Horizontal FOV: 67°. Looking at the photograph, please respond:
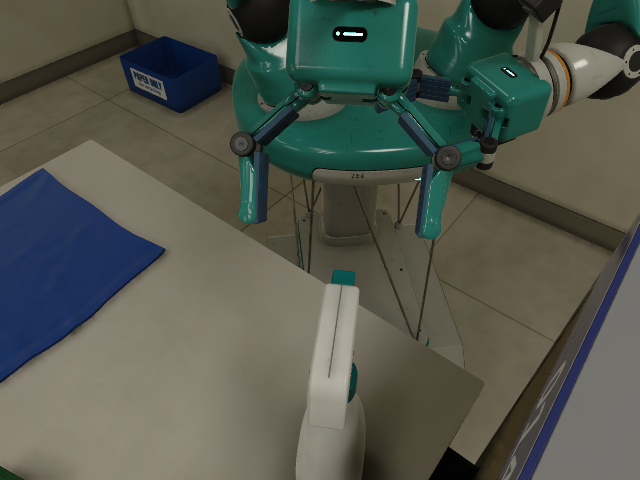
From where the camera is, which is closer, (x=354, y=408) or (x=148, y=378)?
(x=354, y=408)

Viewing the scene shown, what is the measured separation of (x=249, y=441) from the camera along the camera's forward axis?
51.7 cm

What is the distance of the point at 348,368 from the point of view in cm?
28.4

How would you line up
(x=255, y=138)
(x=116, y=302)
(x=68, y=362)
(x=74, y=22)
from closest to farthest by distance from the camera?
(x=255, y=138), (x=68, y=362), (x=116, y=302), (x=74, y=22)

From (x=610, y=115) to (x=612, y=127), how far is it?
1.57 inches

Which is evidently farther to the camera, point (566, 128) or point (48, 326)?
point (566, 128)

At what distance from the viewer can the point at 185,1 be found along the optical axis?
238.6 cm

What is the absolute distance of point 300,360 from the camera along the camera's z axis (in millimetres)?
583

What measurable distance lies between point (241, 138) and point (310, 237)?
0.754 m

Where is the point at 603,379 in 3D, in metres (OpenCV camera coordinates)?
(0.097, 0.048, 0.164)

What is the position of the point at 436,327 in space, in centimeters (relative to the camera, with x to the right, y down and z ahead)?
(31.9, 23.9, 131.1)

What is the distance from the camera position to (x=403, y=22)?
257mm

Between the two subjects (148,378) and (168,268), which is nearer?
(148,378)

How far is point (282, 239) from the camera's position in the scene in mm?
1542

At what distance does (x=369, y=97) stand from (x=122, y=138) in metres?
2.173

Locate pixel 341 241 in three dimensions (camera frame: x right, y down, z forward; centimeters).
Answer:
(6.3, 0.4, 141.5)

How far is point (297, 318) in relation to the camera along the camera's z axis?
62.5 centimetres

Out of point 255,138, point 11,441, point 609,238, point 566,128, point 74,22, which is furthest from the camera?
point 74,22

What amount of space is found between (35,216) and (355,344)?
54.4cm

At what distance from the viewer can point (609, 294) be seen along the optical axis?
0.189m

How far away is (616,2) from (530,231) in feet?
4.654

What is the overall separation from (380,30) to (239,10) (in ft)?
1.746

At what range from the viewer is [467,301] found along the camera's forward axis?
61.35 inches
